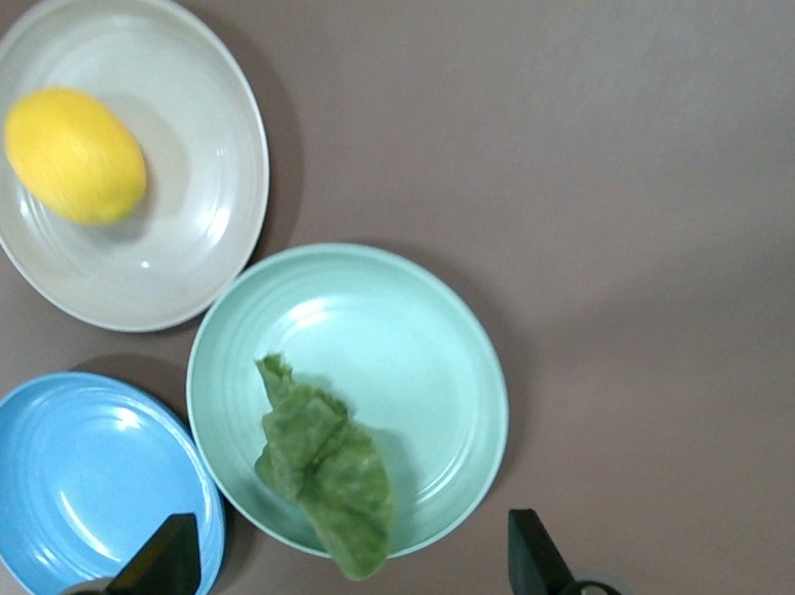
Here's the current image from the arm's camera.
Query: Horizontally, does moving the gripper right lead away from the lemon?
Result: yes
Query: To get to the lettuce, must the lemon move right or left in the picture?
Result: right
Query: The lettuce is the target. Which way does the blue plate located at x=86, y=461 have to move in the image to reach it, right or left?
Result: right
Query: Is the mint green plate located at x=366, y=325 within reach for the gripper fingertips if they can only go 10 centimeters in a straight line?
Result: no
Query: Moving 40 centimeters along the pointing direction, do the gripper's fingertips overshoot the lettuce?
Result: yes
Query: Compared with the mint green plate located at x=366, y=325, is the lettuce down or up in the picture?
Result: down
